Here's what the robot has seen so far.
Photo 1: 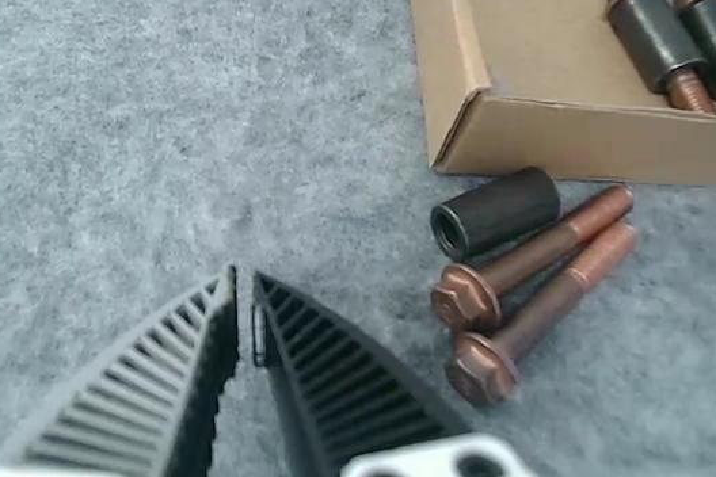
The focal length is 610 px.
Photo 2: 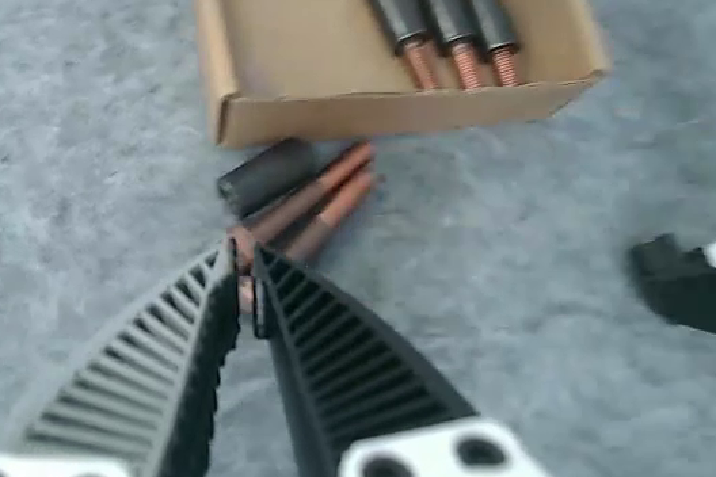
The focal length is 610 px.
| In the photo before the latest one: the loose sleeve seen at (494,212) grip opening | 18 mm |
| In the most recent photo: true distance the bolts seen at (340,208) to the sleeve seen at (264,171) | 31 mm |
